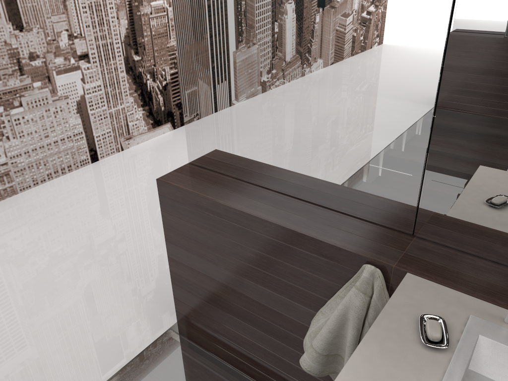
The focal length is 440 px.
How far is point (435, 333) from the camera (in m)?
1.046
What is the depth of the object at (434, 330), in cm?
104.8
